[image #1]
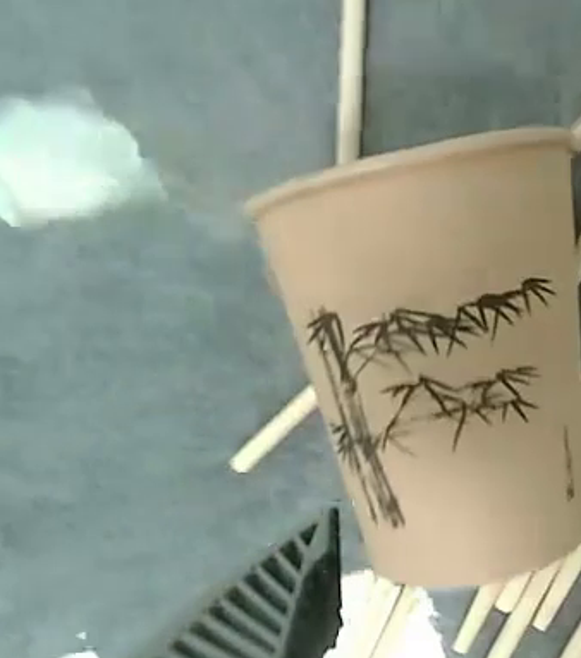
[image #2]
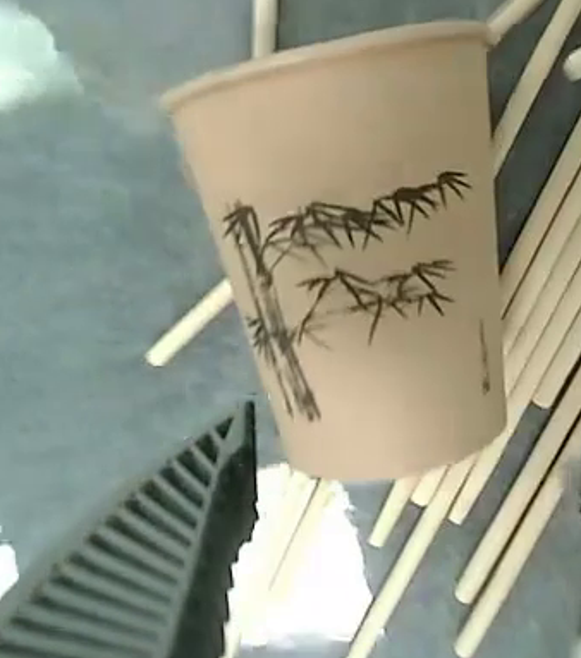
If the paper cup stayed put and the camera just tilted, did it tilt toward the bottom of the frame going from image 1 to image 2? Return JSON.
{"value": "yes"}
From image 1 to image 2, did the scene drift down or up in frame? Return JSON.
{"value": "up"}
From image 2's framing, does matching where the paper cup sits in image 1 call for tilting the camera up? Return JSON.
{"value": "yes"}
